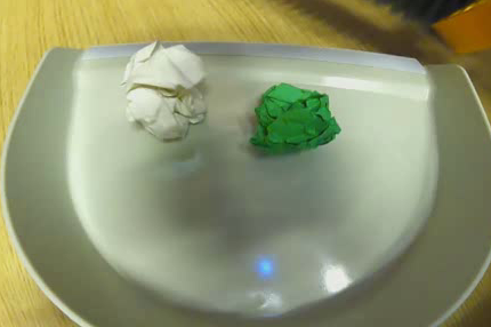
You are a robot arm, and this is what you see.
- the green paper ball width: 3.8 centimeters
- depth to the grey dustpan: 15.1 centimeters
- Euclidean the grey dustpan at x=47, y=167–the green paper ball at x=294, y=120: 12.0 centimeters
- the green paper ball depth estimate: 16.7 centimeters
